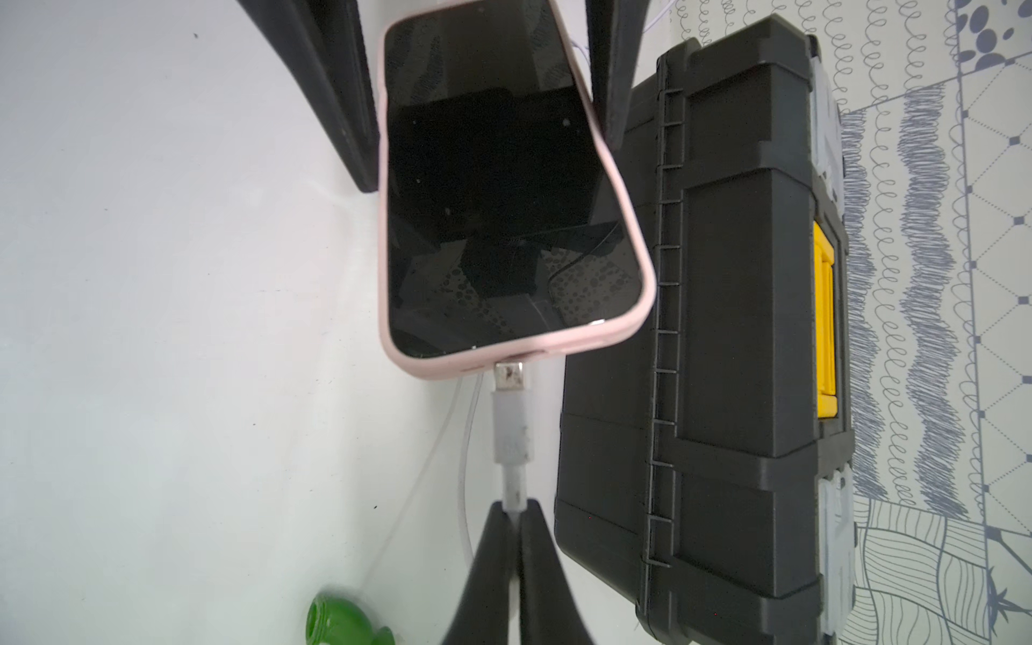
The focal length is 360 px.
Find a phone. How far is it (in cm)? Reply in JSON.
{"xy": [517, 274], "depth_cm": 9.8}
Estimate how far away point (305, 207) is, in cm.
20.6
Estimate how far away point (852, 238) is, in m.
0.423
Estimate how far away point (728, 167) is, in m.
0.247
